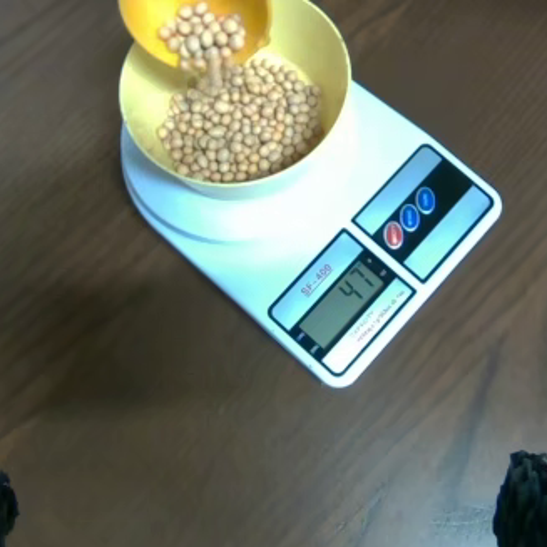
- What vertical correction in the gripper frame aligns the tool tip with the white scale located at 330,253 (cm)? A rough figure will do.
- Down: 4cm
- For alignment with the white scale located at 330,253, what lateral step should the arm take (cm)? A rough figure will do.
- Right: 4cm
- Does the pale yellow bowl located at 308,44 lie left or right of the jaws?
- Right
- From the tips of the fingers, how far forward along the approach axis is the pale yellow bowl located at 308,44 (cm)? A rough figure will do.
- About 26cm
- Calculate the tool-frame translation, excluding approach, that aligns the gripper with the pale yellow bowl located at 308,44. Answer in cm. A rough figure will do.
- Right: 3cm; up: 7cm
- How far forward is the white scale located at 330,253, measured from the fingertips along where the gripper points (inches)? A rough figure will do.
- About 9in
